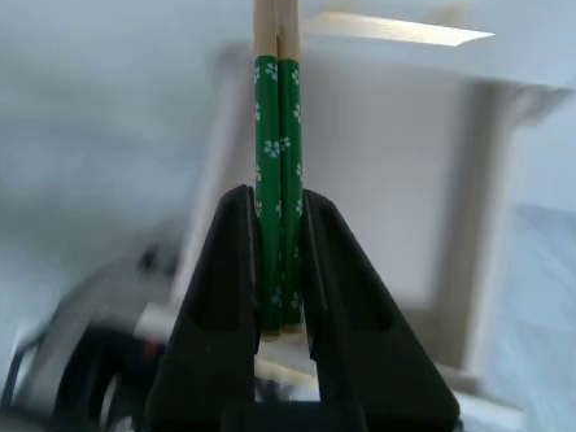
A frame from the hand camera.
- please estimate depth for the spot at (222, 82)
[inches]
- 20.3 inches
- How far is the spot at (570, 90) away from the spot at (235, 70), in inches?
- 12.6 inches
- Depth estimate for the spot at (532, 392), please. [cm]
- 87.2 centimeters
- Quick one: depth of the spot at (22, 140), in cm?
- 111.2 centimeters
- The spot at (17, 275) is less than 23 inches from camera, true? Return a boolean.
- false
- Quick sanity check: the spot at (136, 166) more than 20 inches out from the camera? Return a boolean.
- true
